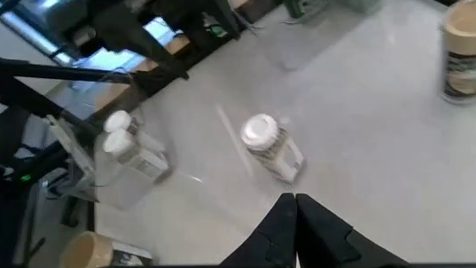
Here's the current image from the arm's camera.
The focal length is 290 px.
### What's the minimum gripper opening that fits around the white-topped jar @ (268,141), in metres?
0.048 metres

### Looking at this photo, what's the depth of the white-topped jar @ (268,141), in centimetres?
32.7 centimetres

